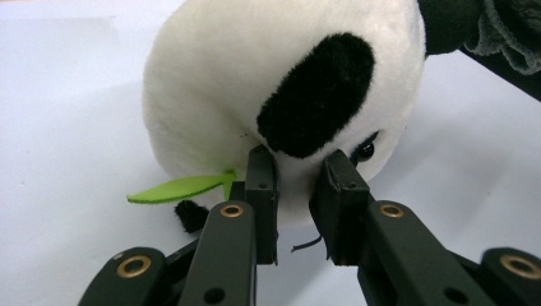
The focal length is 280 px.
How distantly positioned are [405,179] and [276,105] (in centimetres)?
18.4

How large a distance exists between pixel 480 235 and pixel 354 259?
19.3cm

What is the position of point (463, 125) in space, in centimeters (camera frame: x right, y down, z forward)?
(21.5, -3.1, 30.7)

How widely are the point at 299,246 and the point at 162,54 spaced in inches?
5.09

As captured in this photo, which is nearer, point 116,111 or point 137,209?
point 137,209

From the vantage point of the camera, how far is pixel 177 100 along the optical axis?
0.091 metres

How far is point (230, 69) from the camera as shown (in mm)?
80

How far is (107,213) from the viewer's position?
0.490 feet

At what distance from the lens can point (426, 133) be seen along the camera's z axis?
0.911 feet

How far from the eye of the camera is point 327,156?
9.5cm

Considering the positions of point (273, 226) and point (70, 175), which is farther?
point (70, 175)

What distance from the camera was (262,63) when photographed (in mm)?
78

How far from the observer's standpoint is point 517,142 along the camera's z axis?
0.316 metres

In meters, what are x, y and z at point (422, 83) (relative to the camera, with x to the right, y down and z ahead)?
(0.190, -0.087, 0.344)

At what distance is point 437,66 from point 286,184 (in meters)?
0.391

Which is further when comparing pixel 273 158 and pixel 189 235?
pixel 189 235

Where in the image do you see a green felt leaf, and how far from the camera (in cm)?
(177, 189), 10.7 cm

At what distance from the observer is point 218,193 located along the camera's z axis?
121 millimetres
